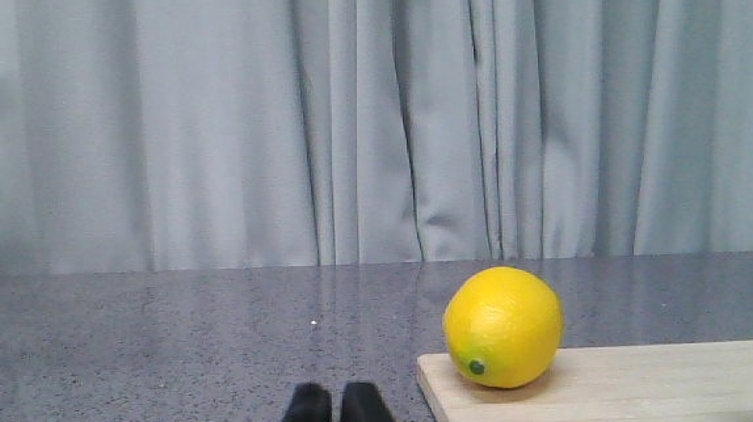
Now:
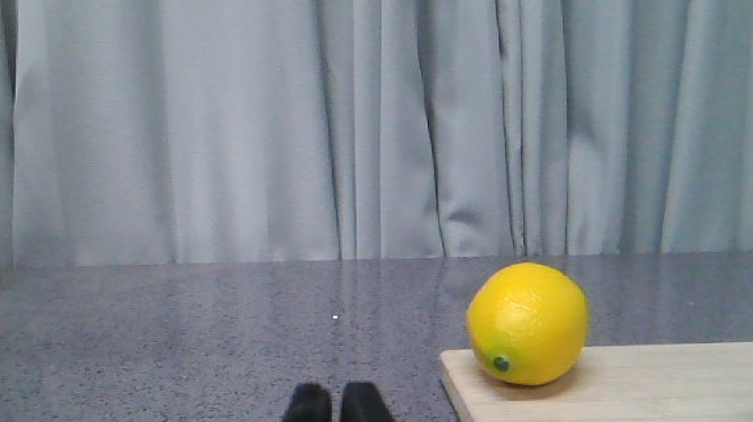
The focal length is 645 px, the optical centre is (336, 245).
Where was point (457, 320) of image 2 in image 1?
[434, 324]
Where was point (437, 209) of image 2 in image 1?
[415, 213]
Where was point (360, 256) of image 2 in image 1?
[338, 261]
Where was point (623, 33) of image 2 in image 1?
[595, 39]
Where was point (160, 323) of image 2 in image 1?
[137, 331]
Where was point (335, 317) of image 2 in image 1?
[313, 323]
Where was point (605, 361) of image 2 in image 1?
[579, 362]
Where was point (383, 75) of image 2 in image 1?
[360, 81]
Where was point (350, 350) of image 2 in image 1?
[329, 356]
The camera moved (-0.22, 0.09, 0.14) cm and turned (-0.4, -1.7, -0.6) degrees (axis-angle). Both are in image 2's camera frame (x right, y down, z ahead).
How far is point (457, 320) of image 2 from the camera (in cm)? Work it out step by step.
Match in image 1: (434, 324)
Lens distortion: small
Corrected for the turn = (434, 324) rotated by (0.4, 1.7, 0.6) degrees = (453, 321)
Shift in x = 453 - 457 = -4 px, too small to triangulate
Depth by eye ≈ 55.6 cm
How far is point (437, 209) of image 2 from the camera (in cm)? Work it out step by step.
Match in image 1: (415, 213)
Lens distortion: small
Corrected for the turn = (415, 213) rotated by (0.4, 1.7, 0.6) degrees = (435, 209)
Shift in x = 435 - 437 = -2 px, too small to triangulate
Depth by eye ≈ 77.3 cm
